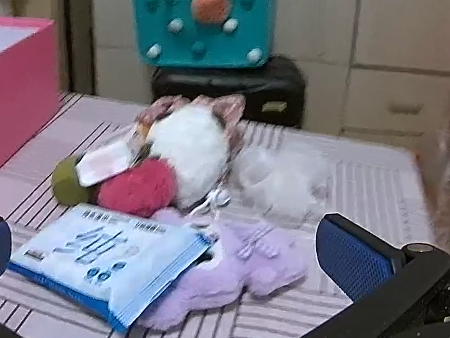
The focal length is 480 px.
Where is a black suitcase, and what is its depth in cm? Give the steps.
Pixel: (273, 88)
Opposite edges: (156, 68), (304, 95)
Apparent size = sqrt((304 - 156)^2 + (95 - 68)^2) = 150 px
True size ≈ 34.6 cm
Distance from the camera = focal length * true size / apparent size = 480 * 34.6 / 150 = 110.7 cm
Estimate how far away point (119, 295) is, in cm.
25.2
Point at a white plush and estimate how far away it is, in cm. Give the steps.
Pixel: (188, 138)
Opposite edges: (173, 112), (211, 188)
Apparent size = sqrt((211 - 173)^2 + (188 - 112)^2) = 85 px
True size ≈ 7.0 cm
Distance from the camera = focal length * true size / apparent size = 480 * 7.0 / 85 = 39.5 cm
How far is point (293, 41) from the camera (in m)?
1.209
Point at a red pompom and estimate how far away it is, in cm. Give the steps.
Pixel: (145, 187)
Opposite edges: (108, 208), (174, 173)
Apparent size = sqrt((174 - 108)^2 + (208 - 173)^2) = 75 px
True size ≈ 5.6 cm
Distance from the camera = focal length * true size / apparent size = 480 * 5.6 / 75 = 35.8 cm
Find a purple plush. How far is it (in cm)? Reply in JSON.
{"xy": [256, 256], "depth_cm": 29.6}
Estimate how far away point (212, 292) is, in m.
0.279
